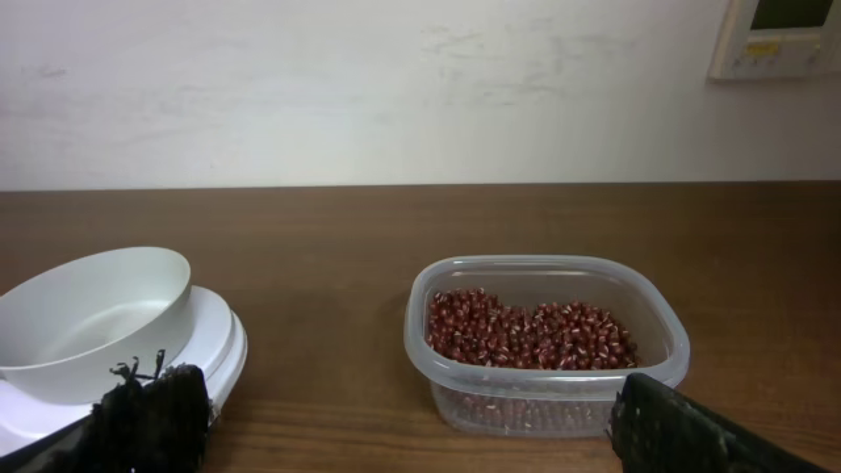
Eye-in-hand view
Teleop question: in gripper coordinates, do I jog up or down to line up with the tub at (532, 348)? down
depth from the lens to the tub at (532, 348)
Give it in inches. about 10.3 inches
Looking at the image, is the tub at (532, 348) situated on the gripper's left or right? right
